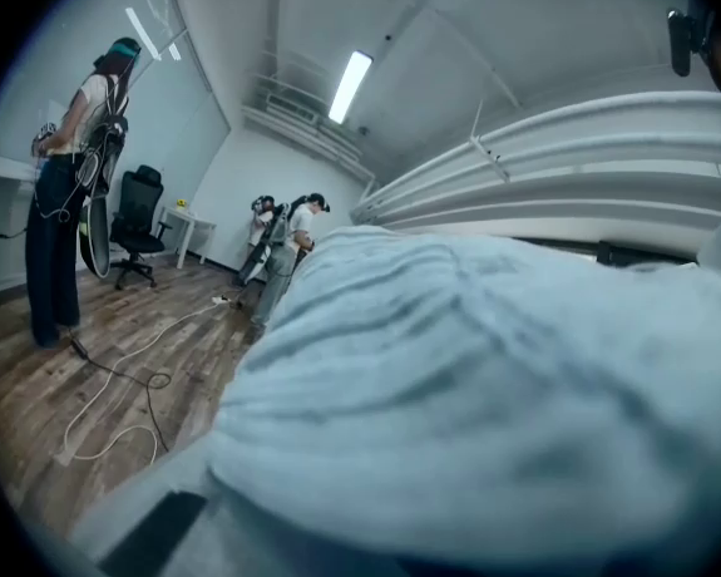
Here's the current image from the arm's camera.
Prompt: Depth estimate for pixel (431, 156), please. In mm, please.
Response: 2362 millimeters.

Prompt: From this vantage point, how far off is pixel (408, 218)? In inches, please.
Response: Somewhere near 100.9 inches.

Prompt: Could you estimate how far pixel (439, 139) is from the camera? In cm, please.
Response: About 222.9 centimeters.

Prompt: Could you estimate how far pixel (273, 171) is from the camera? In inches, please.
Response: It's 120.7 inches away.

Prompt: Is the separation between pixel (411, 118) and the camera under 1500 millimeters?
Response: No

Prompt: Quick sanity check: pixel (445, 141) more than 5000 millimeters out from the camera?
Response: No

